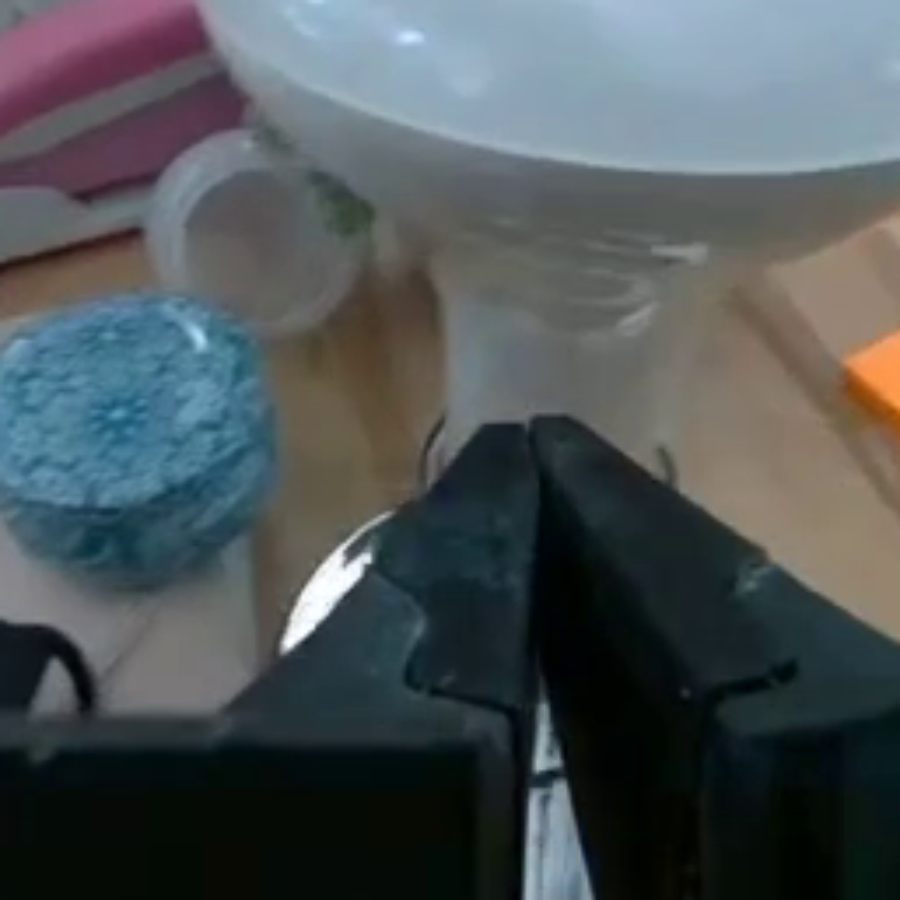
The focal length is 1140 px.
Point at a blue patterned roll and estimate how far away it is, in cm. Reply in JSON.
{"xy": [120, 435], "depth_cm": 22.9}
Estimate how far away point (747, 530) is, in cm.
26.5
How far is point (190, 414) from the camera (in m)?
0.233
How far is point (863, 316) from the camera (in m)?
0.322
